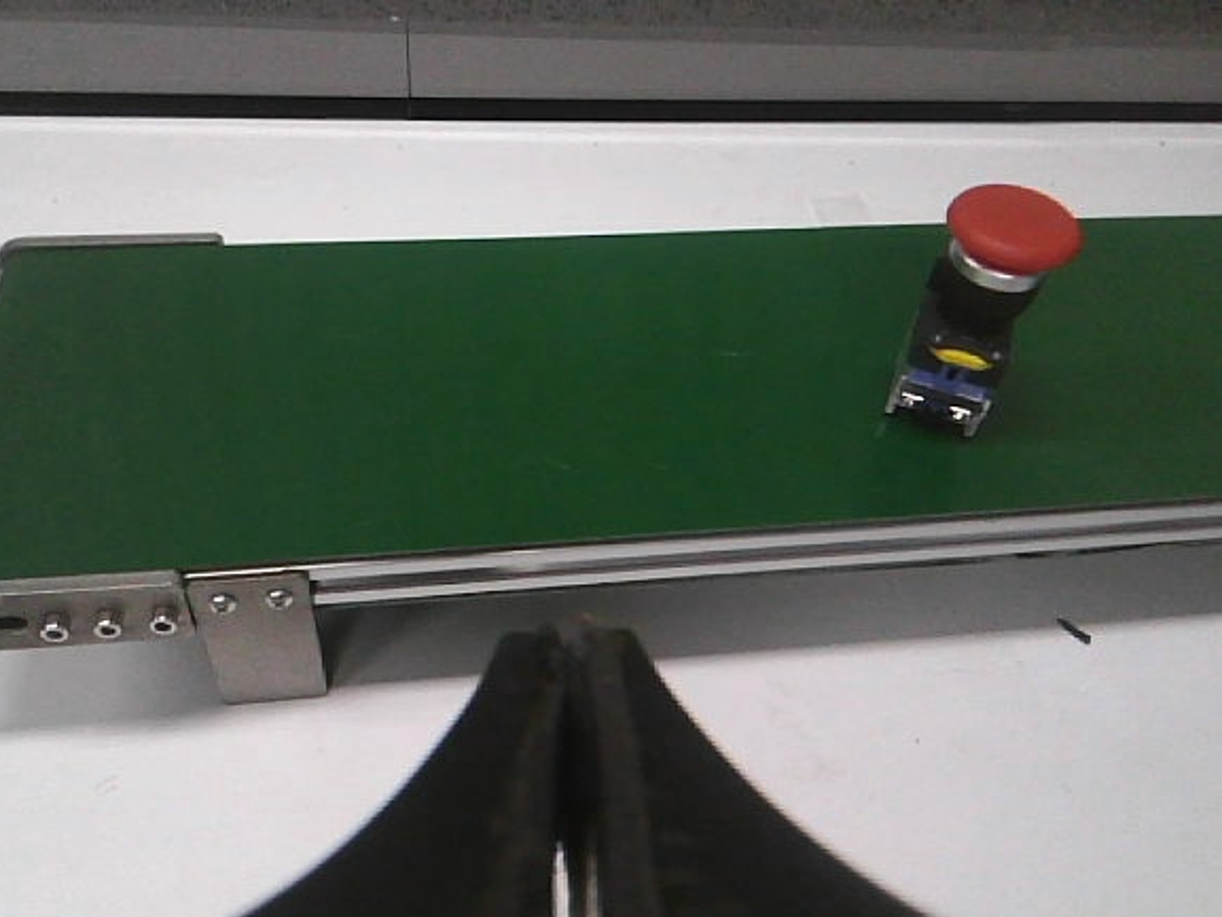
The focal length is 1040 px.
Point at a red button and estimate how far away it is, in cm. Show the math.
Position in the image: (1017, 231)
Endpoints: (951, 229), (1081, 229)
Size in the image = 1081 - 951 = 130 px
Physical size ≈ 3.7 cm
Distance from the camera = focal length · physical size / size in the image = 1040 · 3.7 / 130 = 29.6 cm
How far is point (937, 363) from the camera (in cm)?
33.4
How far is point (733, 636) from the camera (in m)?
0.377
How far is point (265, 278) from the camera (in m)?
0.381
